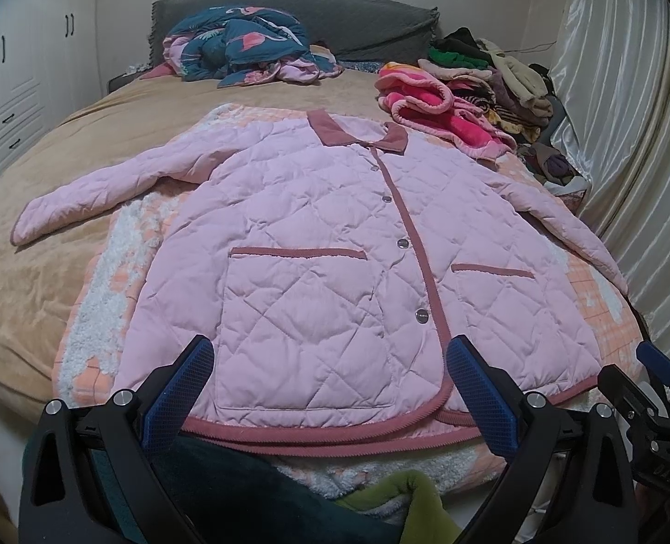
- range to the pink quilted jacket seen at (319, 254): 29.5 centimeters.
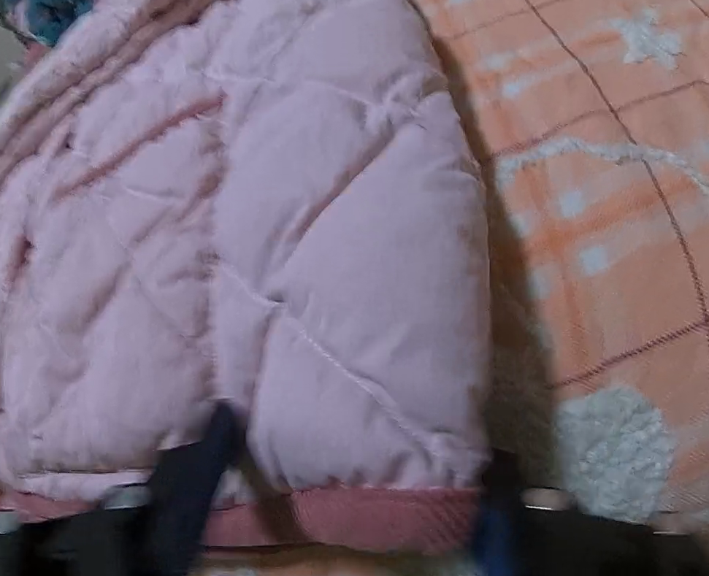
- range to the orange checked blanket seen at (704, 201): 10.7 centimeters.
